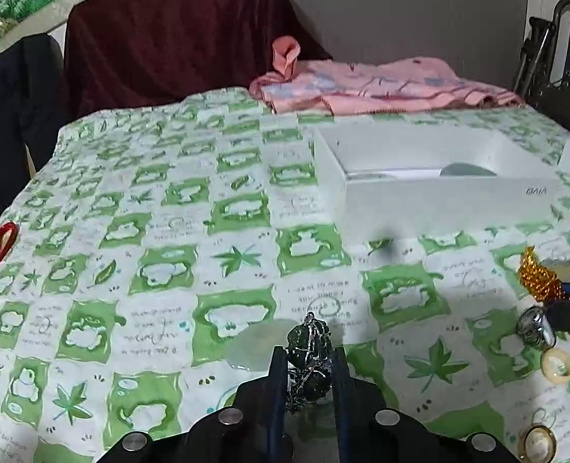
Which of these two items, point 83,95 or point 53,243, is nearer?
point 53,243

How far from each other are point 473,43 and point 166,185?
2.972 feet

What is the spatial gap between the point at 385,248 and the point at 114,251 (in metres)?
0.193

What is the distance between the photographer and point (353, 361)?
0.436 feet

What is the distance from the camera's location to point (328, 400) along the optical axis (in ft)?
0.391

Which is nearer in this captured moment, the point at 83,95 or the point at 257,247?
the point at 257,247

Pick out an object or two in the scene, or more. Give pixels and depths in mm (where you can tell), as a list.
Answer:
- pink cloth (375, 88)
- green-and-white tablecloth (154, 288): 179 mm
- pale ring (556, 364)
- pale green disc (257, 346): 143 mm
- gold ring (538, 444)

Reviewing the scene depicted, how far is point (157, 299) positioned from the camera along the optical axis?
0.172m

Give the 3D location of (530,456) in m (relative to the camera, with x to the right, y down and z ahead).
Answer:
(0.106, 0.093, 0.078)

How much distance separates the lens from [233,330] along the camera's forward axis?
0.152m

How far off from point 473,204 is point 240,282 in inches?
6.29

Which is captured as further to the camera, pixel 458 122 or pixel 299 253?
pixel 458 122

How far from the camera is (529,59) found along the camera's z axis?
1.893 feet

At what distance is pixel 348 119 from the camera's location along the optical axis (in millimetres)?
377

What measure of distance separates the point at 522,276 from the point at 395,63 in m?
0.730

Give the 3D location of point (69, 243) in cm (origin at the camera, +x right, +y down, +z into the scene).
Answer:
(-19.0, 0.3, 23.1)

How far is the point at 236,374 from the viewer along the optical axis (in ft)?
0.434

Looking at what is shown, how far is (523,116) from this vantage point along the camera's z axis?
0.445m
